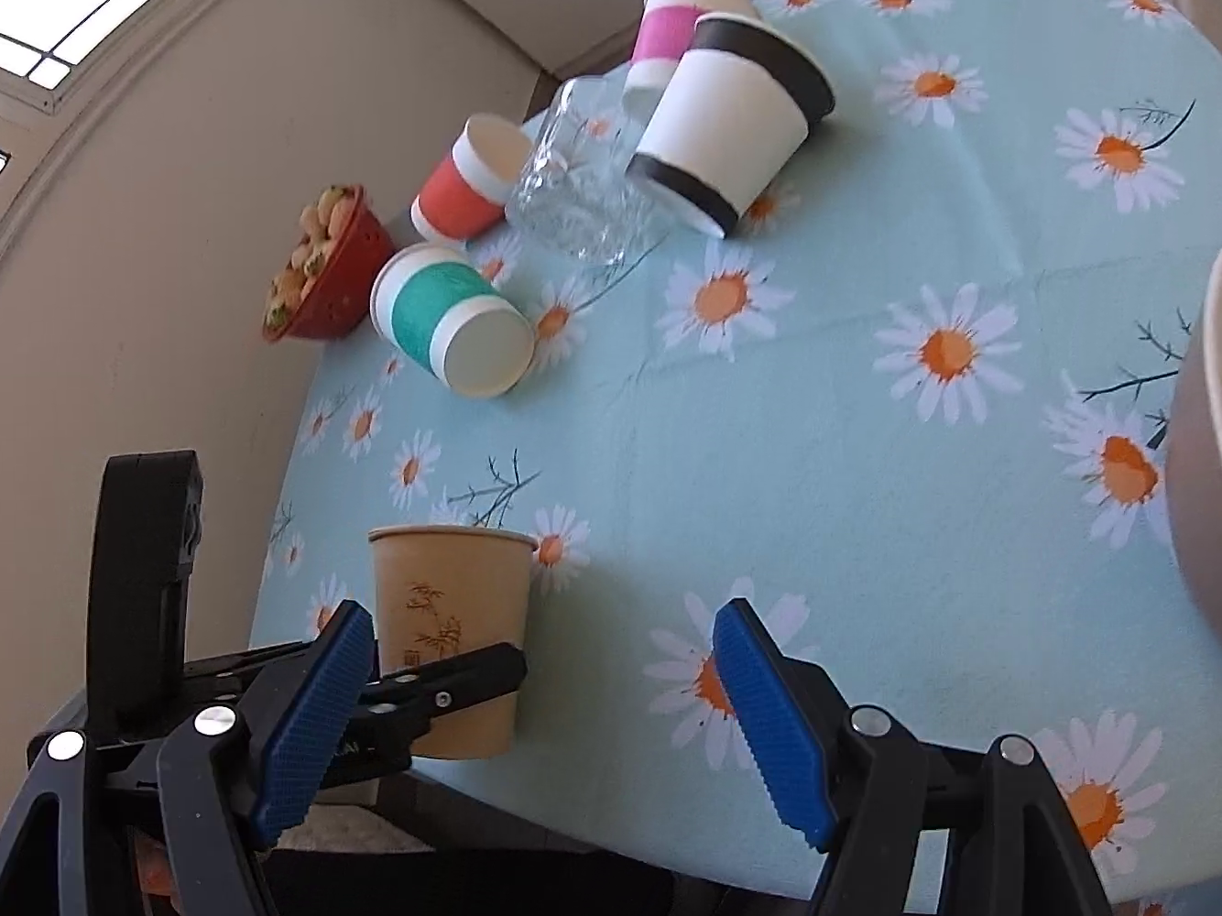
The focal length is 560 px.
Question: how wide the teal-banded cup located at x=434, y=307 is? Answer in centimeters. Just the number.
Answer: 5.8

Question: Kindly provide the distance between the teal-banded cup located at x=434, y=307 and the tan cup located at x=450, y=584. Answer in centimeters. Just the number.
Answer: 15.6

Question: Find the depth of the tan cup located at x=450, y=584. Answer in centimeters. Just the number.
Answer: 19.8

